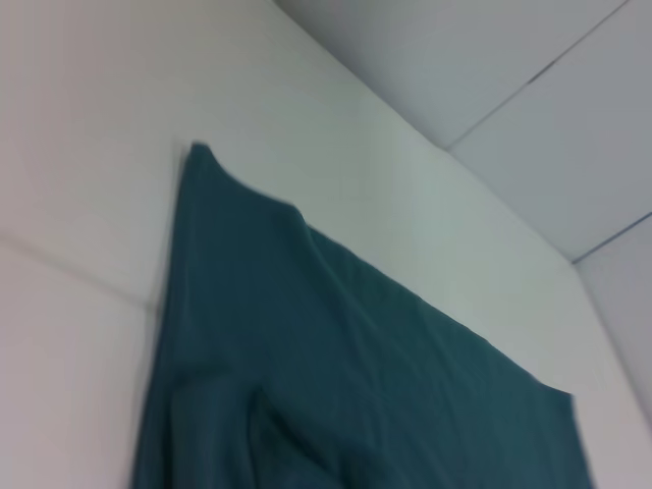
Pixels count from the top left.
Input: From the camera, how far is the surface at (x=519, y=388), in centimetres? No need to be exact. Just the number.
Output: 62
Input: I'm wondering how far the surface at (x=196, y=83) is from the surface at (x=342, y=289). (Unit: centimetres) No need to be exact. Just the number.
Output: 21
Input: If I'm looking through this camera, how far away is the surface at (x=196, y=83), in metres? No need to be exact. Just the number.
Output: 0.52
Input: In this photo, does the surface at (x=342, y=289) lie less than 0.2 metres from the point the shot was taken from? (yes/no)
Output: No
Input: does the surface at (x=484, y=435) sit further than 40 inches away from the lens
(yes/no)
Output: No
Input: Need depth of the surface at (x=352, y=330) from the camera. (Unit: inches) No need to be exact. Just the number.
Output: 18
